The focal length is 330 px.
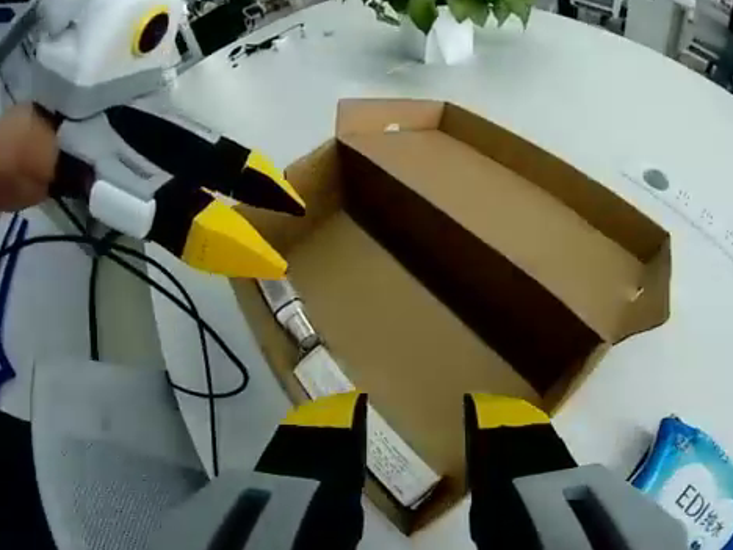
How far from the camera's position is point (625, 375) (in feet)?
0.654

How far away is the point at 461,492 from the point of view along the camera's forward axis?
135mm

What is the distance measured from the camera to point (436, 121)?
36.6cm

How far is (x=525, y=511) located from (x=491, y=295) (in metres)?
0.199

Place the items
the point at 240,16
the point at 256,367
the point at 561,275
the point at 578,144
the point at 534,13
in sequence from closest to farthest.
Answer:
1. the point at 561,275
2. the point at 256,367
3. the point at 578,144
4. the point at 534,13
5. the point at 240,16

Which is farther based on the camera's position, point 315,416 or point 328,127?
point 328,127

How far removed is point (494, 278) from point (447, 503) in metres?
0.147

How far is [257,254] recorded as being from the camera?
0.137m

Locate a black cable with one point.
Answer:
[168,290]

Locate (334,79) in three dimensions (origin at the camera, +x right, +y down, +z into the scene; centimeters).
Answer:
(-7.8, -39.6, 58.9)

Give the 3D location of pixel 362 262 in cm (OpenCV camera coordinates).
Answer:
(-0.4, -1.2, 32.2)

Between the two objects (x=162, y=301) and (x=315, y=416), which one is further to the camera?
(x=162, y=301)

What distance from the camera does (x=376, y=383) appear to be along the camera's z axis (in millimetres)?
258

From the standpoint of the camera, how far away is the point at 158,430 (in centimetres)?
27.0

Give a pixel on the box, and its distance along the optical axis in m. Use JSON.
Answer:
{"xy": [494, 243], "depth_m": 0.200}

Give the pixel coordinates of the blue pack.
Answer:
(702, 503)

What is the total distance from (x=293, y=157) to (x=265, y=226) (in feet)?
0.619

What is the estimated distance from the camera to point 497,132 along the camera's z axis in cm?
31.2

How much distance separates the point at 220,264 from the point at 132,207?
46 millimetres

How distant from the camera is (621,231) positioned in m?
0.234
